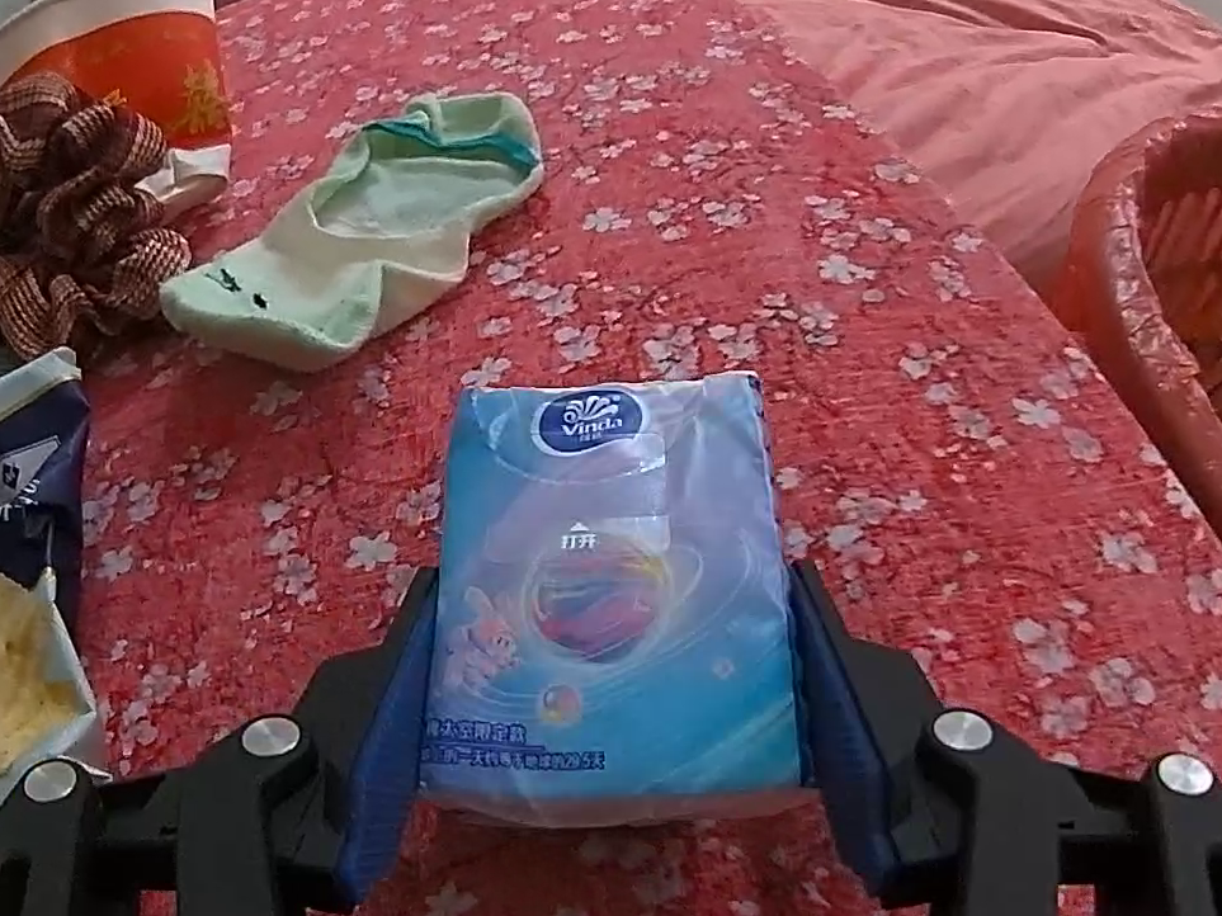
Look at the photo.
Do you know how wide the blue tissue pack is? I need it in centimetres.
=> To grasp the blue tissue pack, the gripper must open about 4.6 centimeters.
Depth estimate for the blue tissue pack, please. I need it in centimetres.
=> The camera sees the blue tissue pack at a depth of 9.5 centimeters.
